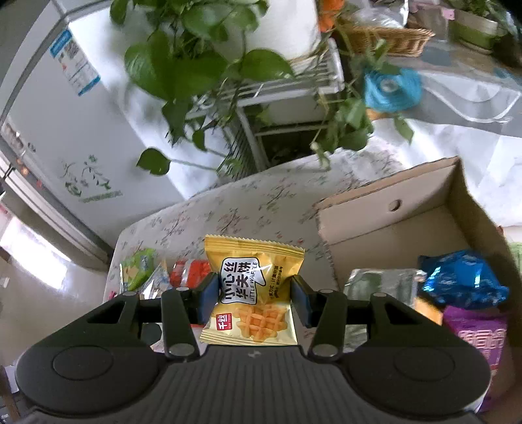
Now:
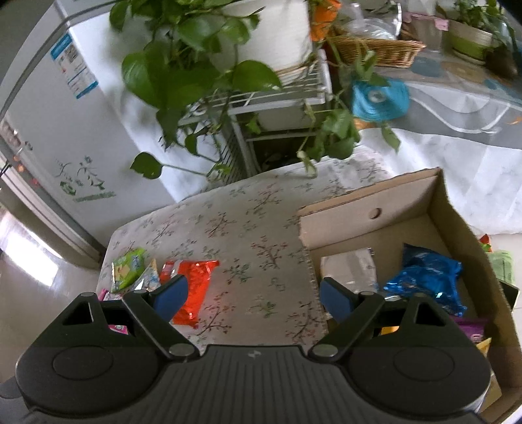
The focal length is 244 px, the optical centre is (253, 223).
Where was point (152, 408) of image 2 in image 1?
on the gripper
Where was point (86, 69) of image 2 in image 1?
[87, 65]
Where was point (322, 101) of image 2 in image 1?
[335, 90]
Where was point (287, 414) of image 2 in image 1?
on the gripper
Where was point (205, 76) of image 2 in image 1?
[213, 66]
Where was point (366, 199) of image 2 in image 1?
[386, 191]
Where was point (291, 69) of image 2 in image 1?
[301, 59]
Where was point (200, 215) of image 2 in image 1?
[211, 212]
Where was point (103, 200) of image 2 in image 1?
[110, 200]
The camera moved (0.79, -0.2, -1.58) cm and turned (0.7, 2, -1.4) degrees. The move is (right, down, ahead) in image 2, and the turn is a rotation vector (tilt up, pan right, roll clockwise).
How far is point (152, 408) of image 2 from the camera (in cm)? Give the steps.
Match in image 1: it moves with the camera, so can't triangulate
Estimated depth ≈ 3.5 cm
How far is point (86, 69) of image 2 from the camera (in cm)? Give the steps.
Match in image 1: (87, 65)
Lens distortion: too large to triangulate
Estimated depth ≈ 23.3 cm
